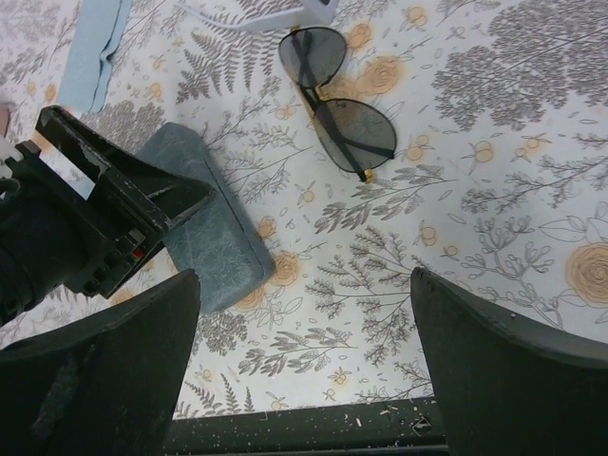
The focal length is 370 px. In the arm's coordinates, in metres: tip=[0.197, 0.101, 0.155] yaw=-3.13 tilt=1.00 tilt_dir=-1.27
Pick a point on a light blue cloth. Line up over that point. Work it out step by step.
Light blue cloth: at (102, 19)
Spot straight below the gripper: (385, 268)
Error right in the picture ≈ -0.304 m
Error up in the picture ≈ 0.275 m
Picture right, in the arm's axes = (cos(yaw), sin(yaw)) = (cos(-3.13), sin(-3.13)) = (-1.000, -0.012)
Picture up, in the arm's axes = (-sin(yaw), cos(yaw)) = (0.012, -1.000)
Move = error right · picture right + error up · picture up = -0.304 · (-1.000, -0.012) + 0.275 · (0.012, -1.000) = (0.307, -0.271) m
Target = tip + move = (0.197, 0.101) + (0.307, -0.271) = (0.504, -0.170) m
Length of the move = √(0.307² + (-0.271)²) = 0.409 m
Lined up to begin with (within 0.02 m)? 0.409 ≥ 0.02, so no
